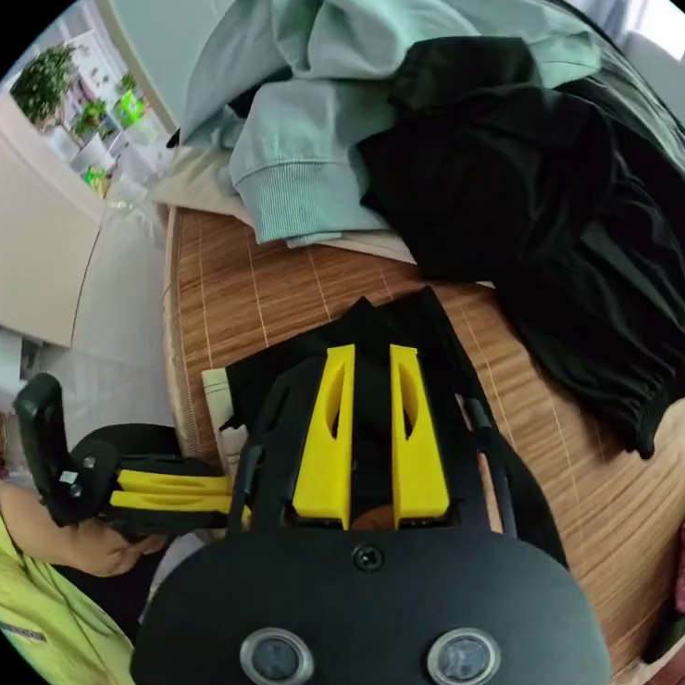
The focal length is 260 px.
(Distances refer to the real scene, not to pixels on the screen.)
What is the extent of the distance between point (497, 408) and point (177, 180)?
0.595 m

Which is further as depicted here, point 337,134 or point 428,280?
point 428,280

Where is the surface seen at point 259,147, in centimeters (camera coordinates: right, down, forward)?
(-8.3, -18.5, 20.4)

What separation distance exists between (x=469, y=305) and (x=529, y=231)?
10.5 centimetres

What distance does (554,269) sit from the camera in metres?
0.205

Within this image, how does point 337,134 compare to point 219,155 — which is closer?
point 337,134

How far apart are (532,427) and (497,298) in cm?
15.5

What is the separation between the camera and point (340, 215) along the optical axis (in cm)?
24.9

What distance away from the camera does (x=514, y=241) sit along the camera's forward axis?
20.2 cm

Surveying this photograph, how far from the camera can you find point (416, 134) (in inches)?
7.98

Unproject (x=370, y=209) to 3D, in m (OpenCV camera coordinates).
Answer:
(0.028, -0.146, 0.264)

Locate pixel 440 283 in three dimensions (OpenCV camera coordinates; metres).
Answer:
(0.111, -0.069, 0.280)

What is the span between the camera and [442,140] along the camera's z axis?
19.0cm

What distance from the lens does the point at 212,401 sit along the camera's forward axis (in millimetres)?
255

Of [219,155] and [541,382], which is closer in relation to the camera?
[541,382]

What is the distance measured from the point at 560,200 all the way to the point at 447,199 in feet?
0.375

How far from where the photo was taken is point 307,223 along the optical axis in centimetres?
23.6

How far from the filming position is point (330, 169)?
225 mm

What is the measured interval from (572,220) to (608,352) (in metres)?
0.162

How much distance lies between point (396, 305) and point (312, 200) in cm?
13.7

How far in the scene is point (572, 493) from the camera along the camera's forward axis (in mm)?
193
